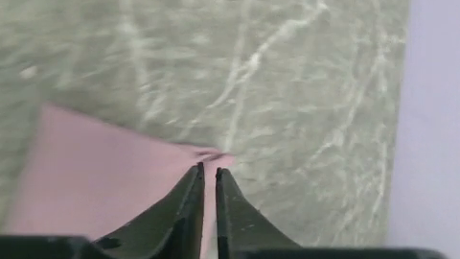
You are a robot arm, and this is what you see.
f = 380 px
- the pink cloth seen at (95, 173) fingertip range: 7.8 inches
